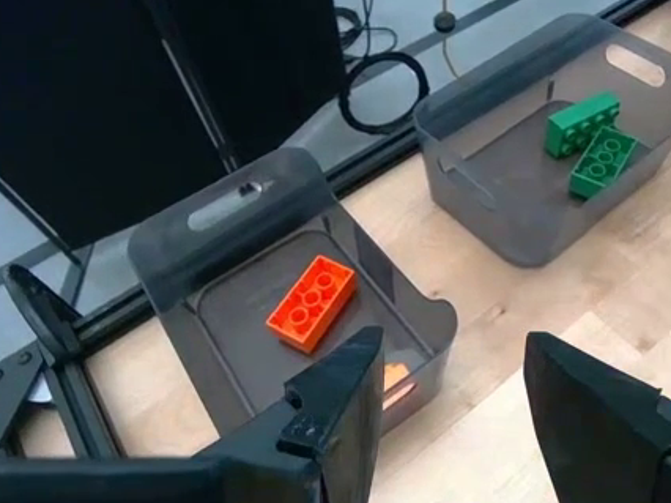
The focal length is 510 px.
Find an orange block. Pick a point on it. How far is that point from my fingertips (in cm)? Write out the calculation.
Where the fingertips would meet: pixel (456, 363), depth ≈ 11.0 cm
Orange block: pixel (304, 314), depth ≈ 35.5 cm
Forward = object depth − fingertip depth = 35.5 − 11.0 = 24.5 cm
Right of the fingertips ≈ -8.3 cm
Down from the fingertips ≈ 0.9 cm
Total distance = √(forward² + right² + down²) = √(24.5² + (-8.3)² + 0.9²) = 25.9 cm
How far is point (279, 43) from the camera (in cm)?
146.0
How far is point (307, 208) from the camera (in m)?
0.41
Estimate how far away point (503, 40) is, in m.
1.93
